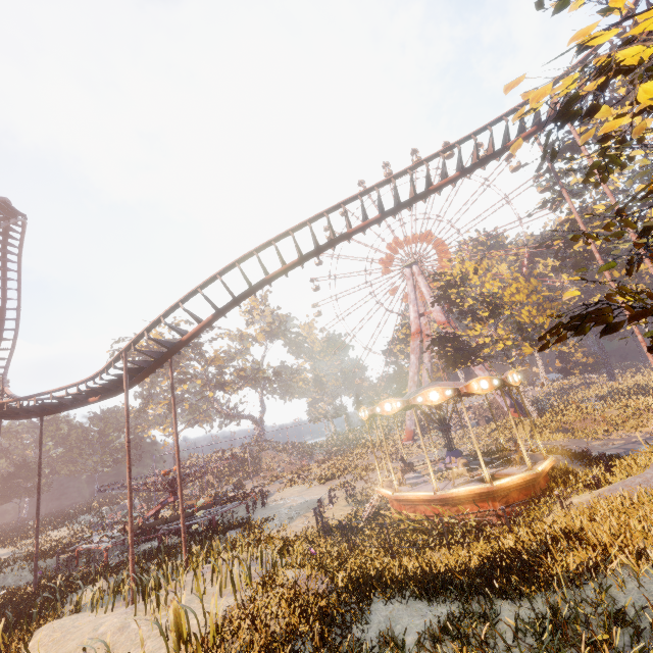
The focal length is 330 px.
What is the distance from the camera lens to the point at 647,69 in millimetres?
2906

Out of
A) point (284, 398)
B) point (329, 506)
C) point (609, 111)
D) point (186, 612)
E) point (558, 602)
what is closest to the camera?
point (609, 111)

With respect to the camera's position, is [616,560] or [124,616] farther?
[124,616]

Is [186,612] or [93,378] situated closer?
[186,612]

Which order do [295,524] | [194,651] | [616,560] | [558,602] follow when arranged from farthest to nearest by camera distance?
[295,524], [194,651], [616,560], [558,602]

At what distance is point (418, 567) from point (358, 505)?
9.76 meters

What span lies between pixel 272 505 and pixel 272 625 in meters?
18.8

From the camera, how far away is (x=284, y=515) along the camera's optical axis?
67.8ft

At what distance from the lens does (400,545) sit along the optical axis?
1223 cm

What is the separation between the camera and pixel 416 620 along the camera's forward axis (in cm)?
662

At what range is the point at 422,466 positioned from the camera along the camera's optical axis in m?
18.7

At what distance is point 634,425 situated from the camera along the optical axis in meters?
24.5

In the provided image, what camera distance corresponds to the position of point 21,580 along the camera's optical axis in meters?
19.2

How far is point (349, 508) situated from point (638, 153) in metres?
20.2

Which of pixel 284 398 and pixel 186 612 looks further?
pixel 284 398

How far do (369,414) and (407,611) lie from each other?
817cm

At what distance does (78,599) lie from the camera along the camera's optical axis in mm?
12727

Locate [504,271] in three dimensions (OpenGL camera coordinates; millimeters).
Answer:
(41069, 12591, -75312)

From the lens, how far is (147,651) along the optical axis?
7824mm

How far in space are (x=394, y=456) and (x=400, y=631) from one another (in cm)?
3158

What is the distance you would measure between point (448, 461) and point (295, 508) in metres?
11.7

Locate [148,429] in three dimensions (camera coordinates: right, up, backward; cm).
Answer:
(-4103, -2363, -7525)

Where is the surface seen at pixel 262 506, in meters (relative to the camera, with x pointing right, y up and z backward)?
(-4.81, -13.57, -24.61)
